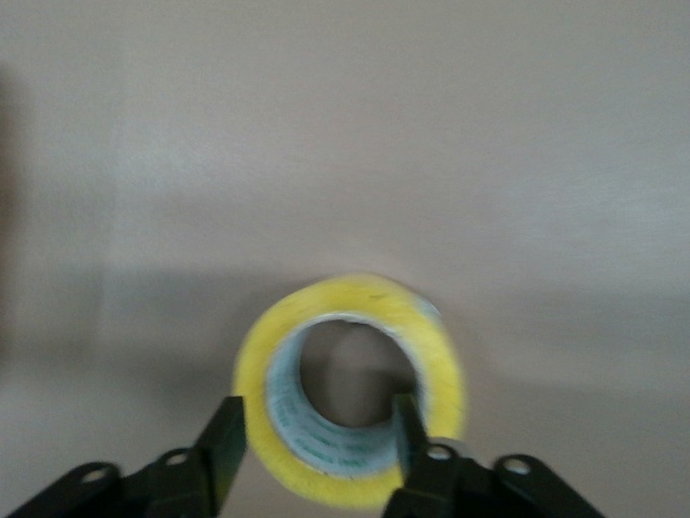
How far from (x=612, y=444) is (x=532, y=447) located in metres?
0.041

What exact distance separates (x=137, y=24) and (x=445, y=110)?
0.186m

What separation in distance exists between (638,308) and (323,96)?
0.645ft

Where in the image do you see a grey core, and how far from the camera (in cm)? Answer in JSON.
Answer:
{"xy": [323, 414], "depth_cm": 23.2}

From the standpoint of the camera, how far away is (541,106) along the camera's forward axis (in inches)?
8.60

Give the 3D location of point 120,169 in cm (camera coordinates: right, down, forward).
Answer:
(-13.5, -5.4, 24.5)

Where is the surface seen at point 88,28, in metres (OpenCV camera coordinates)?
(-0.154, -0.138, 0.246)

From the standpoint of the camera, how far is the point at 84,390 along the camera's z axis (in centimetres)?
25.1

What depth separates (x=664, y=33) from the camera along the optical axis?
20.8 centimetres

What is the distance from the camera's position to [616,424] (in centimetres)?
21.1

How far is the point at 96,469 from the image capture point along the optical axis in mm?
105

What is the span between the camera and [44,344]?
25.5cm

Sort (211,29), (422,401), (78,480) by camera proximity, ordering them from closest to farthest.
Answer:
(78,480)
(422,401)
(211,29)

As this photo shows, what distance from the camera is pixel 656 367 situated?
0.211 meters

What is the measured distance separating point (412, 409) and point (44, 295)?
23.9 cm

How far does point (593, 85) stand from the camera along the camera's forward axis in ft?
0.702

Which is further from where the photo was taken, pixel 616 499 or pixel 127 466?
pixel 127 466

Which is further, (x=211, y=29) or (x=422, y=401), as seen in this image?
(x=211, y=29)
